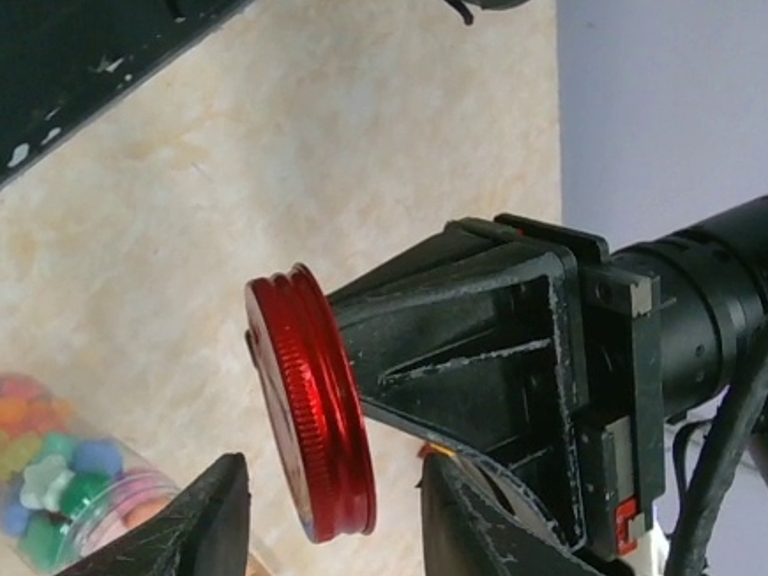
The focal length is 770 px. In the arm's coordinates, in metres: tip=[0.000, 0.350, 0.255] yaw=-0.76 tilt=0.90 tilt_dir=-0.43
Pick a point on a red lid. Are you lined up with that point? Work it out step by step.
Red lid: pixel (309, 393)
Going straight down, the gripper lands at: (296, 446)
Gap right in the image ≈ 0.007 m
Gap up in the image ≈ 0.008 m
Image right, in the arm's axes = (cos(yaw), sin(yaw)) = (cos(-0.76), sin(-0.76)) = (0.725, -0.689)
Image up, in the arm's axes = (-sin(yaw), cos(yaw)) = (0.689, 0.725)
Move = gap right · image right + gap up · image up = 0.007 · (0.725, -0.689) + 0.008 · (0.689, 0.725) = (0.011, 0.001) m
New position = tip + move = (0.000, 0.350) + (0.011, 0.001) = (0.011, 0.351) m
Length of the move = √(0.011² + 0.001²) = 0.011 m
Lined up (within 0.02 m)? 0.011 < 0.02, so yes
